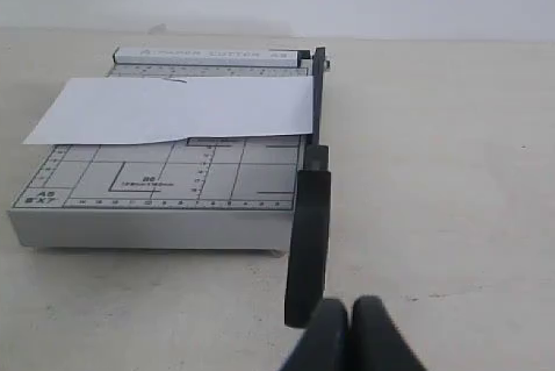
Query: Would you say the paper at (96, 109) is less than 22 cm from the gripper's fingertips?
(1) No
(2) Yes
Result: (1) No
